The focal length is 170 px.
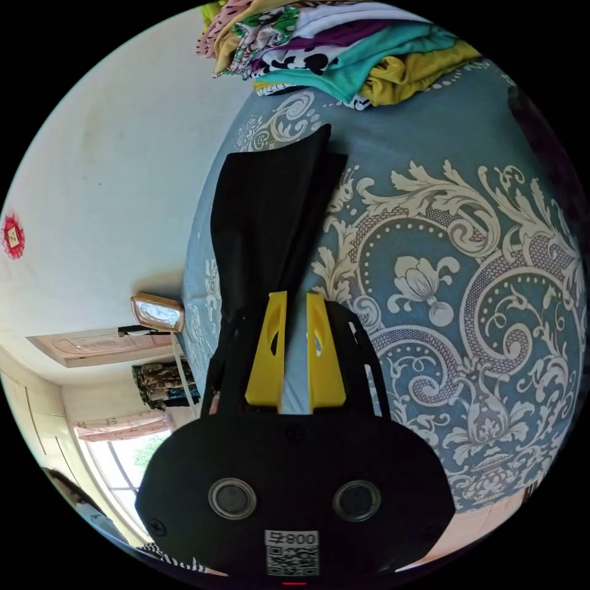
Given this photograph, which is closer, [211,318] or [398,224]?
[398,224]

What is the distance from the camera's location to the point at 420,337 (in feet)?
0.34

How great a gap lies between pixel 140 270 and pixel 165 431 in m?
2.87

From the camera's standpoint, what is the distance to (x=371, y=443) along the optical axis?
0.04 meters

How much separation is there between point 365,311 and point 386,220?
0.247 ft

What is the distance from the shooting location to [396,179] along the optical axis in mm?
101

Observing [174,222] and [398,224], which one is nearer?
[398,224]

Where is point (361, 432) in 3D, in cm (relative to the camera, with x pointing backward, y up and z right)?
(-4.4, -4.3, 2.2)

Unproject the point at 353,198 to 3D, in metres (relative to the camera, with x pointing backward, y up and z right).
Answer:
(-0.131, 0.089, 0.052)

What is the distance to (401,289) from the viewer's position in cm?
11.3

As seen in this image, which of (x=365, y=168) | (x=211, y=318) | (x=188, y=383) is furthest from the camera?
(x=188, y=383)

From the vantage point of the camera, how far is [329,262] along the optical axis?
0.521 feet

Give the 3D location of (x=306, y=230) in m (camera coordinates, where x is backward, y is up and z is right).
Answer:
(-0.163, 0.069, 0.013)

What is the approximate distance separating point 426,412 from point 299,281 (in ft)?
0.58

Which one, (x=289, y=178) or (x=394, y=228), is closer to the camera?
(x=394, y=228)

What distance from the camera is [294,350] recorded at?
0.21m

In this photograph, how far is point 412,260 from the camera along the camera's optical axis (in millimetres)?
104

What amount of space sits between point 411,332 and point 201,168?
674 mm

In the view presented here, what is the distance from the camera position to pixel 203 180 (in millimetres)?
457

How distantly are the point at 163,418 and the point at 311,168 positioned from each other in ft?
11.22

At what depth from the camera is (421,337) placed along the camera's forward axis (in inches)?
4.07

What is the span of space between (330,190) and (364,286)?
97 mm

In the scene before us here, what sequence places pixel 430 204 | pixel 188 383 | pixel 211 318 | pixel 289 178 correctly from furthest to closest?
pixel 188 383
pixel 211 318
pixel 289 178
pixel 430 204
